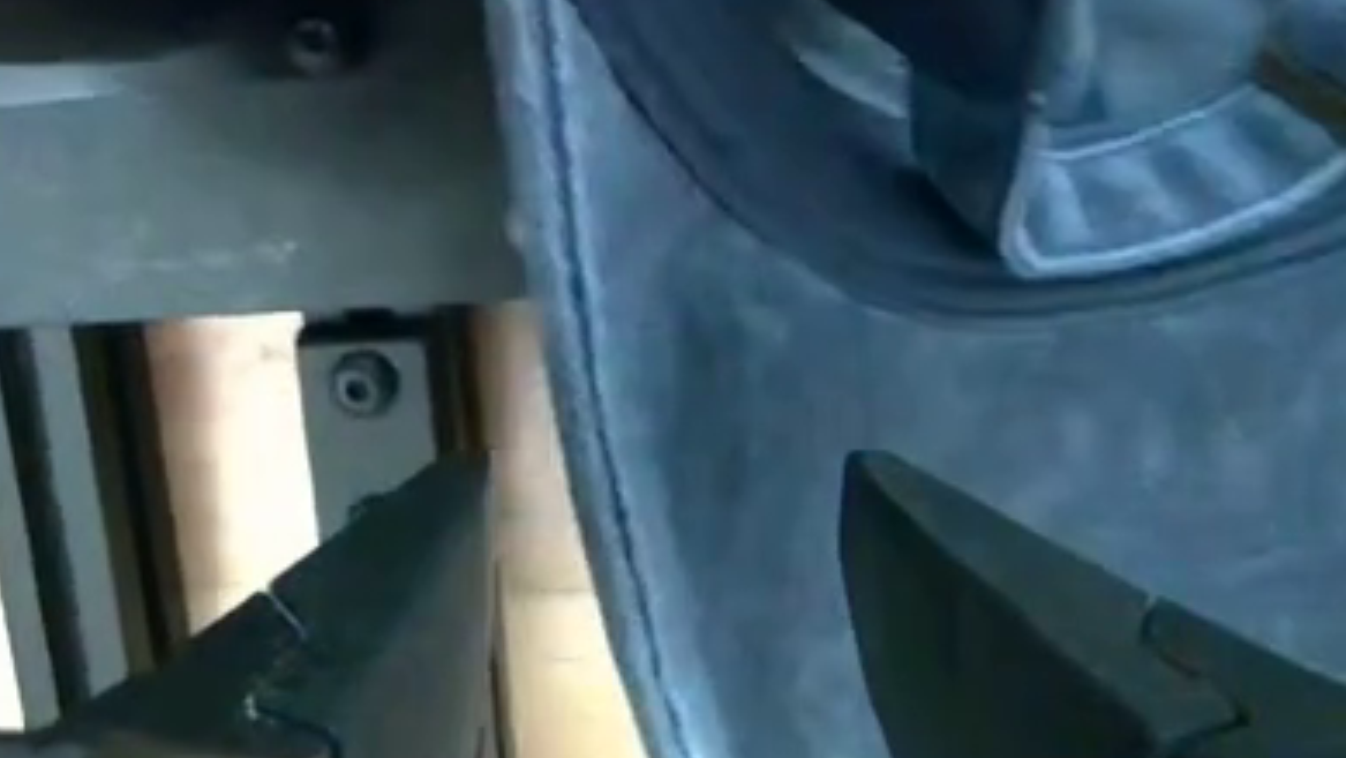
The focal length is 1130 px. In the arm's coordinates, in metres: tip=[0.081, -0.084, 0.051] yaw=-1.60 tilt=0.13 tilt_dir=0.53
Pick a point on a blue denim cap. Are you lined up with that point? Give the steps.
Blue denim cap: at (1077, 5)
Going straight down, the gripper lands at: (661, 503)
Offset right in the picture ≈ 0.037 m
Offset up in the picture ≈ 0.047 m
Picture right, in the arm's axes = (cos(yaw), sin(yaw)) = (cos(-1.60), sin(-1.60)) = (-0.029, -1.000)
Picture up, in the arm's axes = (-sin(yaw), cos(yaw)) = (1.000, -0.029)
Move = offset right × picture right + offset up × picture up = 0.037 × (-0.029, -1.000) + 0.047 × (1.000, -0.029) = (0.046, -0.038) m
Target = tip + move = (0.081, -0.084) + (0.046, -0.038) = (0.127, -0.122) m
Distance to move = √(0.046² + (-0.038)²) = 0.060 m
Lined up (within 0.02 m)? 0.060 ≥ 0.02, so no
